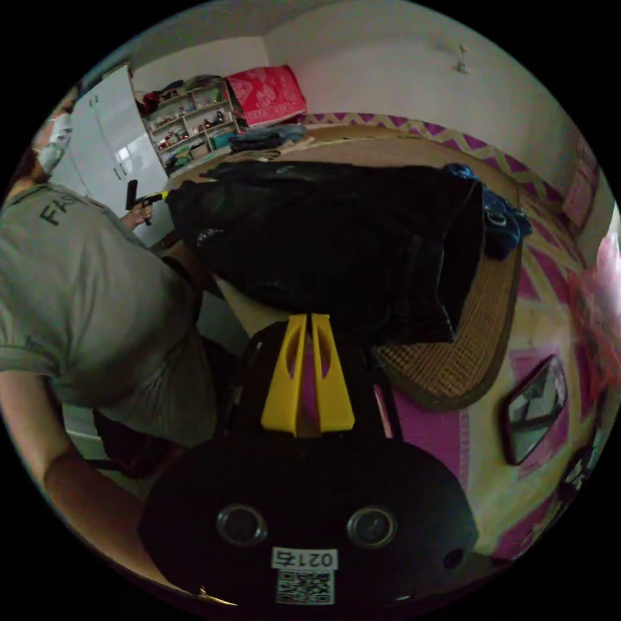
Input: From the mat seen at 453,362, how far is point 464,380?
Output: 1.1 inches
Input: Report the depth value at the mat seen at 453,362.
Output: 7.3 inches
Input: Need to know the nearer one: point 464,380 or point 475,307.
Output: Point 464,380
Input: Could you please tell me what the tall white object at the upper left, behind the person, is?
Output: It is a white cabinet with doors and handles.
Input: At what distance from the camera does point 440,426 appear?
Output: 6.0 inches
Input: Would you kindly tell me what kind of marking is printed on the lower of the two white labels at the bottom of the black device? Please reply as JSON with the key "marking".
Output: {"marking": "QR code"}
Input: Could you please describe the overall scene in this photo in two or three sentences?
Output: A wide fisheye view shows a room with a person on the left holding a hand-held device near a large dark garment spread out on a flat surface. Behind them are white cabinets, a shelf unit filled with small items and a pale wall. A black gripper device with yellow jaws takes up the lower middle of the view.
